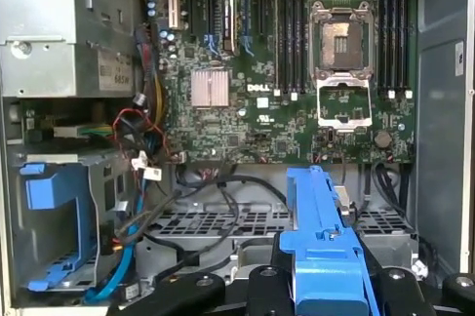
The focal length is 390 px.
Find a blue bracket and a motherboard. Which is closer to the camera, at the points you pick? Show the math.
Blue bracket: pixel (332, 280), depth ≈ 10.7 cm
Motherboard: pixel (282, 19), depth ≈ 46.1 cm
Compare the depths: 10.7 < 46.1
Closer: blue bracket
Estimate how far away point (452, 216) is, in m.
0.36
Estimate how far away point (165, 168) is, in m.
0.47
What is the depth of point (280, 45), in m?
0.46
